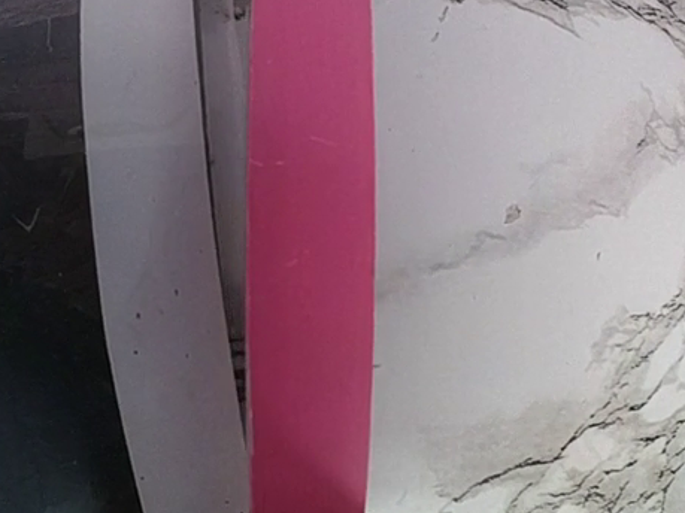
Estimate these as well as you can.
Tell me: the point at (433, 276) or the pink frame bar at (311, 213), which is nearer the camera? The pink frame bar at (311, 213).
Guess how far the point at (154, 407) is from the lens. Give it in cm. 9.6cm.
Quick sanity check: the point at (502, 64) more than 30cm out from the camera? No.
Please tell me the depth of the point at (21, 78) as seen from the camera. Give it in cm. 8.9cm.
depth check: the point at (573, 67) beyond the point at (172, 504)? Yes.
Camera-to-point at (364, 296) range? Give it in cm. 7.7cm.
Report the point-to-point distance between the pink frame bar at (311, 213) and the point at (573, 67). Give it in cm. 10.9cm.
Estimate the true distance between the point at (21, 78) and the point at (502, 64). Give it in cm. 12.0cm.
